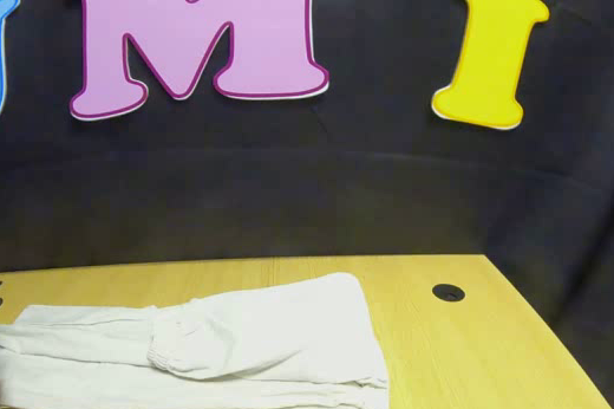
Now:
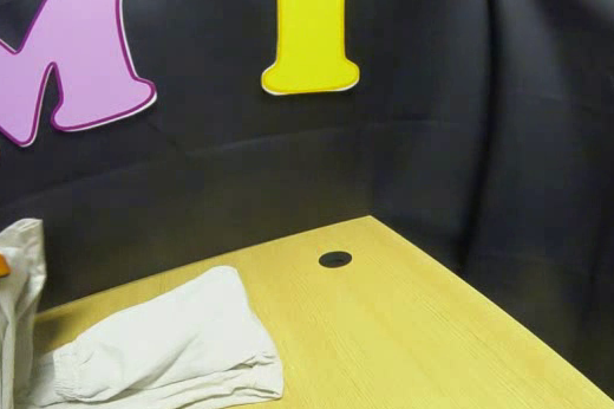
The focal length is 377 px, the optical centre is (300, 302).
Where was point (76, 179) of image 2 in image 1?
[221, 146]
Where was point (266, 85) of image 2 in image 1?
[435, 105]
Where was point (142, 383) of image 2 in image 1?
[245, 373]
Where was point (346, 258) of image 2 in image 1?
[458, 294]
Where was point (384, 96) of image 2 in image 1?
[534, 143]
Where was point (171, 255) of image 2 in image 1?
[290, 247]
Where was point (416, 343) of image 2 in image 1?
[515, 397]
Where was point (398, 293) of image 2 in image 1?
[506, 343]
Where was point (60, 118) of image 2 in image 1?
[223, 82]
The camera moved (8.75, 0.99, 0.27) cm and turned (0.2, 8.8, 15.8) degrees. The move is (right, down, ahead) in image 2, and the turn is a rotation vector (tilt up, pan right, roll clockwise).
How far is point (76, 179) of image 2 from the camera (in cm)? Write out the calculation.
In image 1: (221, 146)
Lens distortion: too large to triangulate
Depth ≈ 49.2 cm
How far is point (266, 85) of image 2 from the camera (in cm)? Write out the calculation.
In image 1: (435, 105)
Lens distortion: too large to triangulate
Depth ≈ 51.2 cm
